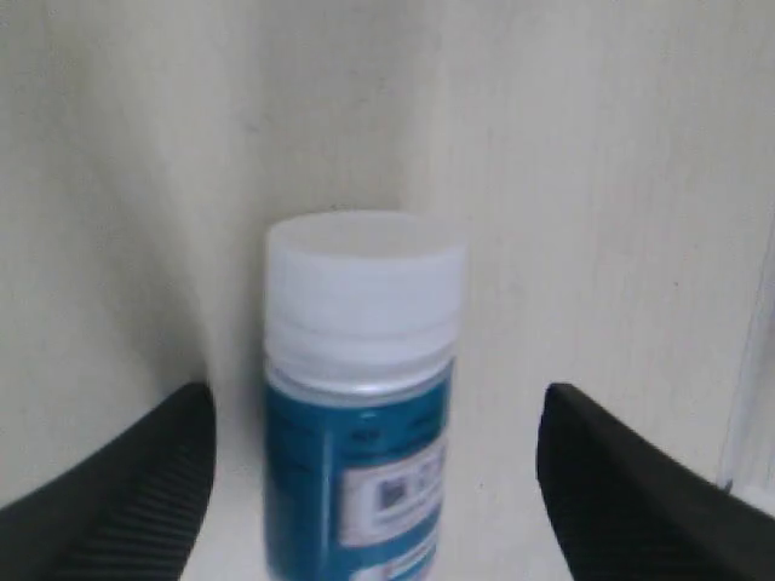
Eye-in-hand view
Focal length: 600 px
> TCP to the bottle at (362, 387), side/vertical/depth components? Measure in centimetres. Digits only. Use signs: + is right and up and forward.
-0.4, 1.8, -1.6
